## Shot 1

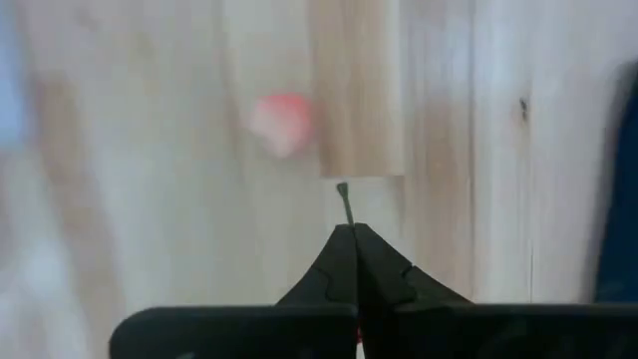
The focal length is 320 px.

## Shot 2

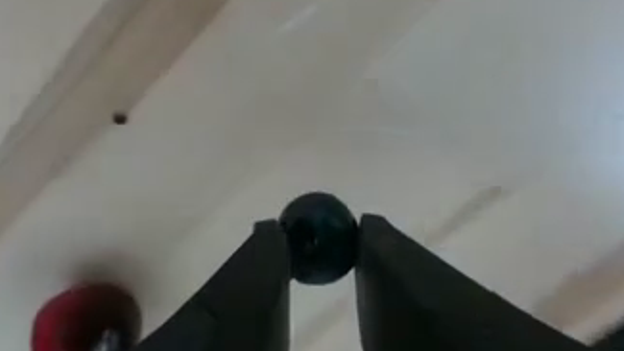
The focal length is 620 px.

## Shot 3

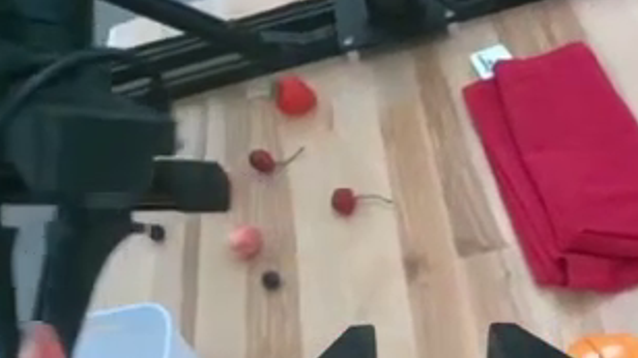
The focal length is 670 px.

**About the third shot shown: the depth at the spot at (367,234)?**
57.0 cm

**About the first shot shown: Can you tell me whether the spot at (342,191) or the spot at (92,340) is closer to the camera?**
the spot at (342,191)

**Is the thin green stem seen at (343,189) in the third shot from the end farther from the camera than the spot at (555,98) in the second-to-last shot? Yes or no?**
yes

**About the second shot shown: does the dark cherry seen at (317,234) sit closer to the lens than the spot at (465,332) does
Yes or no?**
no

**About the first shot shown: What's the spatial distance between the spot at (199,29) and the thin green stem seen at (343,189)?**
11.6 cm

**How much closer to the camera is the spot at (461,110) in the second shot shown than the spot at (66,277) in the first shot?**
9.8 cm

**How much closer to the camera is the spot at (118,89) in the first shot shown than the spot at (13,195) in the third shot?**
11.2 cm

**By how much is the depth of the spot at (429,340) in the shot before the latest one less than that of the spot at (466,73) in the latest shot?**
59.3 cm

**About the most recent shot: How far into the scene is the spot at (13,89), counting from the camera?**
29.0 cm

